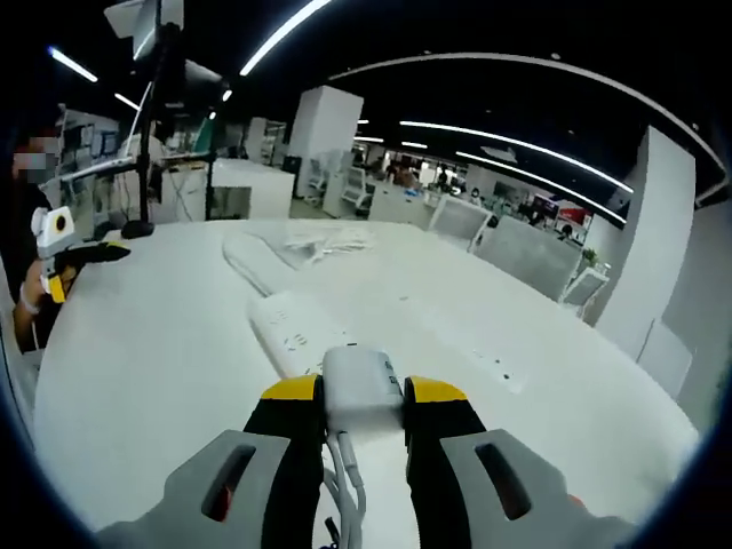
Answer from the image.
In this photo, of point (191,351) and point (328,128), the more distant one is point (328,128).
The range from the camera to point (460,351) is 32.7 cm.
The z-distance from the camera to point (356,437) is 8.5 cm.
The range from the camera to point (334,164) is 389.5 cm.
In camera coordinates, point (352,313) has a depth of 35.6 cm.
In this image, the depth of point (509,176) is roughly 413.4 cm.
